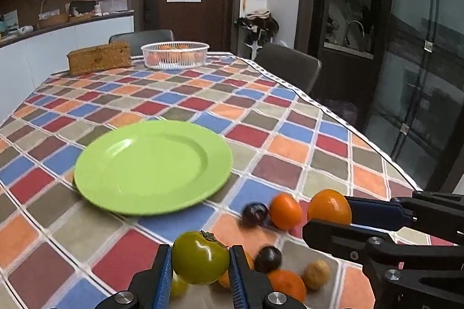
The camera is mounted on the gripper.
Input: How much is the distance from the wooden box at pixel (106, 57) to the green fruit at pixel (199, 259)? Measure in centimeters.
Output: The wooden box at pixel (106, 57) and the green fruit at pixel (199, 259) sit about 95.9 centimeters from each other.
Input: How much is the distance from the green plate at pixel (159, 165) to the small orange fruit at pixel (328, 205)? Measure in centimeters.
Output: The green plate at pixel (159, 165) and the small orange fruit at pixel (328, 205) sit about 24.7 centimeters from each other.
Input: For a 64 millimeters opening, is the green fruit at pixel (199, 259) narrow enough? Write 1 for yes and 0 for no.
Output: 1
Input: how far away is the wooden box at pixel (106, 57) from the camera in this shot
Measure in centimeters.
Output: The wooden box at pixel (106, 57) is at a depth of 80.9 centimeters.
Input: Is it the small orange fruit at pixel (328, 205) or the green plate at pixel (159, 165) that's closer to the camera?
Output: For the small orange fruit at pixel (328, 205) versus the green plate at pixel (159, 165), closer to the camera is the small orange fruit.
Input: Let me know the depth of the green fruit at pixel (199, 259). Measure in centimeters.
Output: From the viewpoint of this photo, the green fruit at pixel (199, 259) is 11.1 centimeters away.
